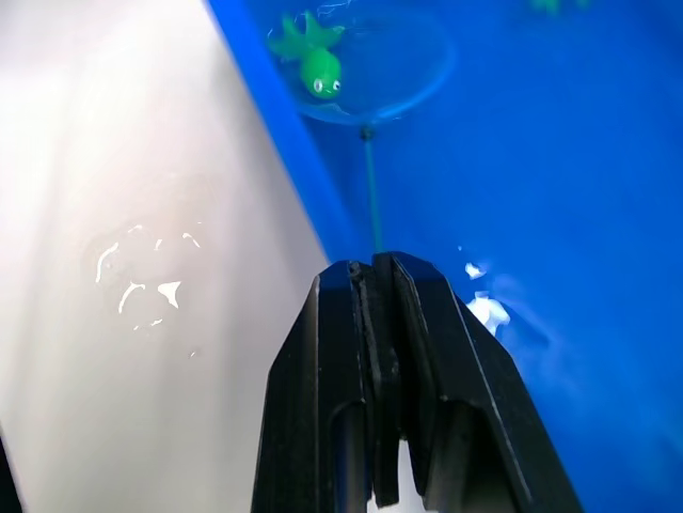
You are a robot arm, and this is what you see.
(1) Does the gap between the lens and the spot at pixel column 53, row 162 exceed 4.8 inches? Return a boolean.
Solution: true
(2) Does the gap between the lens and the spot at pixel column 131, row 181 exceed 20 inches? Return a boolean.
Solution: false
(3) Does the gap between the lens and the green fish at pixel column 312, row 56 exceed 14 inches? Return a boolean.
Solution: false
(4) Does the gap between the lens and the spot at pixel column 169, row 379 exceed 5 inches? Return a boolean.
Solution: true
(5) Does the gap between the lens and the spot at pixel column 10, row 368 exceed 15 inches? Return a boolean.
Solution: false
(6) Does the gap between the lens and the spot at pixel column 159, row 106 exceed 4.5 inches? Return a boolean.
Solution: true
